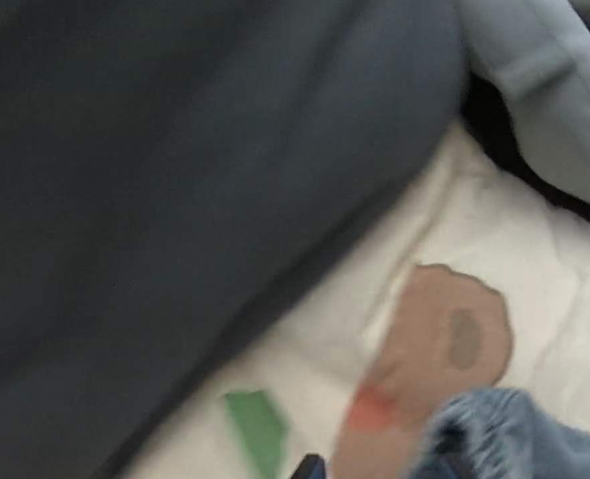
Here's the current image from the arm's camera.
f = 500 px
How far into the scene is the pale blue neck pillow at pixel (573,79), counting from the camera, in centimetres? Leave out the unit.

25.5

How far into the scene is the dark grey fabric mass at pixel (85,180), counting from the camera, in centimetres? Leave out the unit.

16.2

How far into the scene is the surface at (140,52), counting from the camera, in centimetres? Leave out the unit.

15.4

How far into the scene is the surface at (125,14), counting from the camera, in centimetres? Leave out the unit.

14.3

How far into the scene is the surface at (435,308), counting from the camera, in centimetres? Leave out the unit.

27.0

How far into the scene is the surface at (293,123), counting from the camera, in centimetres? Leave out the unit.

21.6

